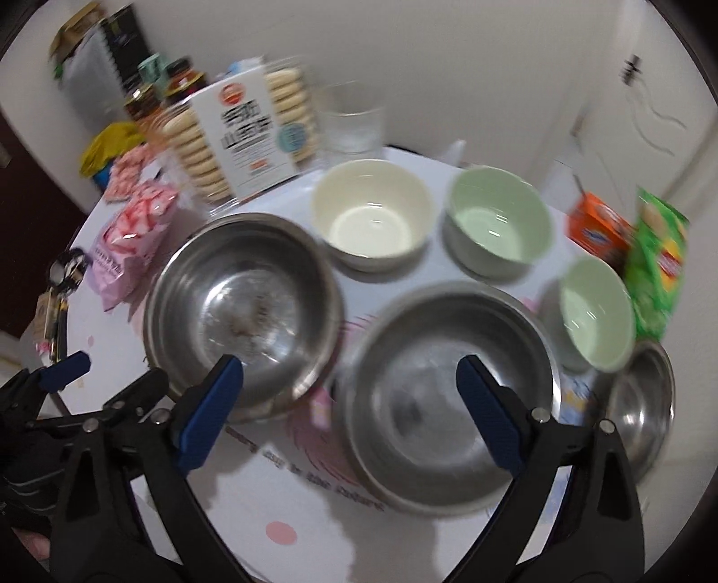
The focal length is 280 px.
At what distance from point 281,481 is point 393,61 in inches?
39.37

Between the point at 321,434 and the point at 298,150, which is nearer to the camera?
the point at 321,434

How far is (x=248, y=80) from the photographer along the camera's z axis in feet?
0.72

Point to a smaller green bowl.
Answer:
[597, 310]

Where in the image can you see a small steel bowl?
(642, 399)

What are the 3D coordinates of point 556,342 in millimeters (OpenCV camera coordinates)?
(196, 57, 200)

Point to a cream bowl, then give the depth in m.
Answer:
(373,215), 0.301 m

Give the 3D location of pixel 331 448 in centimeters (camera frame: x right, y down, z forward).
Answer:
(-1.3, 14.2, 20.5)

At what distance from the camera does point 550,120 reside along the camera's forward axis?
1.903 feet

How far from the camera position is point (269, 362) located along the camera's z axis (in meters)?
0.24

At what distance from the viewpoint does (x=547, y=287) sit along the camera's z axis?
252mm

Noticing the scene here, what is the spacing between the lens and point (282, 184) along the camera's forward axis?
1.082 ft

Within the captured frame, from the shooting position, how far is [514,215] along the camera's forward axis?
26.6 centimetres

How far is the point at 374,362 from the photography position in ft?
0.68

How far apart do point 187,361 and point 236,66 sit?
0.99 metres

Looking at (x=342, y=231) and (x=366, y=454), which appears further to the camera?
(x=342, y=231)

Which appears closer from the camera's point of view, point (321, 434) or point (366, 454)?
point (366, 454)

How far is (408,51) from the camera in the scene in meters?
0.60

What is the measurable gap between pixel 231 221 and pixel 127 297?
0.643ft

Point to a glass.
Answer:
[355, 121]

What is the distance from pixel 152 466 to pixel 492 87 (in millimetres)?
974
